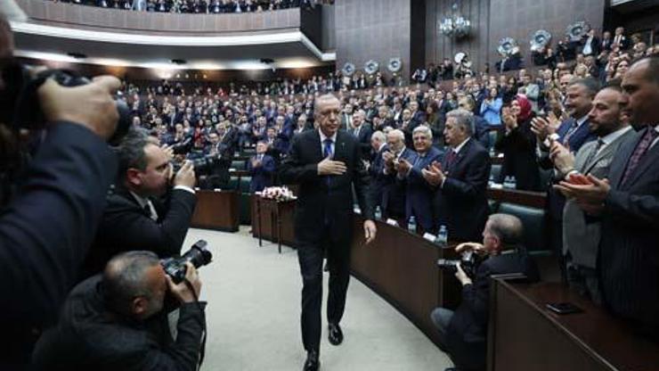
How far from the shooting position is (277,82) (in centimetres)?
1889

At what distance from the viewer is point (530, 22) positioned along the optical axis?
12.3m

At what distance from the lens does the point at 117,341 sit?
1.26 m

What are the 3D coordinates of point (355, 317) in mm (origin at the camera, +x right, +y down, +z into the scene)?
(206, 1031, 3525)

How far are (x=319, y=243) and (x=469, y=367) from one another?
1.07m

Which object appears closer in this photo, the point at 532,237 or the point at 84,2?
the point at 532,237

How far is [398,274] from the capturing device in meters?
3.55

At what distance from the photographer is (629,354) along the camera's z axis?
51.5 inches

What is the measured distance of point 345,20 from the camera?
1628 cm

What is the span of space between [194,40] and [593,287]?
16.7 m

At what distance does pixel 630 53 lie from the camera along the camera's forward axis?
7020 mm

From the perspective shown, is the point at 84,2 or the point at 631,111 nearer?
the point at 631,111

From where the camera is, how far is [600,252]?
1.69m

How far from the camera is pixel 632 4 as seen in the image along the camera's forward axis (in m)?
10.4

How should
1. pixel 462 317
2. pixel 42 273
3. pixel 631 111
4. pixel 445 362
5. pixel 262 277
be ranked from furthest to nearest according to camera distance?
pixel 262 277
pixel 445 362
pixel 462 317
pixel 631 111
pixel 42 273

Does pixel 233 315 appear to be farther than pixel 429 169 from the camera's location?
Yes

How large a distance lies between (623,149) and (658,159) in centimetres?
24

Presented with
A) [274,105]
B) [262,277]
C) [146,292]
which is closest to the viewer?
[146,292]

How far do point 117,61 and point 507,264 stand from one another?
1962cm

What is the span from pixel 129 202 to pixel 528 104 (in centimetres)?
337

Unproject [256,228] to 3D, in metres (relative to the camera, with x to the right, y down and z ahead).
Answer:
(-1.06, 0.63, 6.58)

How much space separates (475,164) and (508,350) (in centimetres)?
134

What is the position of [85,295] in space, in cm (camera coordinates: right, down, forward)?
(-70, 32, 129)
